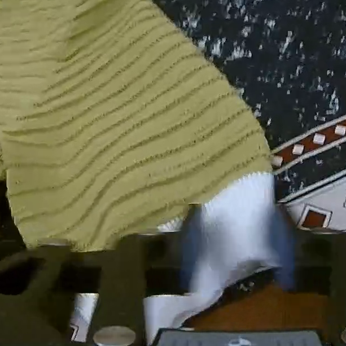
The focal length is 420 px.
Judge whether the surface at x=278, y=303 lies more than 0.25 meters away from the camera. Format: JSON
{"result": false}

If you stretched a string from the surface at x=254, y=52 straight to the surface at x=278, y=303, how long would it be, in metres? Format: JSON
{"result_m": 0.130}

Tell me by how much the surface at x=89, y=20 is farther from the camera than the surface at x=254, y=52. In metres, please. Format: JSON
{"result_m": 0.058}

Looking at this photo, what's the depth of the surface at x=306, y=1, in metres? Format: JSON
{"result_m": 0.213}

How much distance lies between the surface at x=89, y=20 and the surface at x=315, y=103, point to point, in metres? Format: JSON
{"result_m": 0.166}

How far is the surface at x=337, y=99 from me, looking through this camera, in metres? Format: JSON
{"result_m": 0.175}

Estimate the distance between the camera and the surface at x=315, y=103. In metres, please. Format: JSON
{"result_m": 0.179}

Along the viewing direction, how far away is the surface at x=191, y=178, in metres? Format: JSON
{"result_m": 0.162}

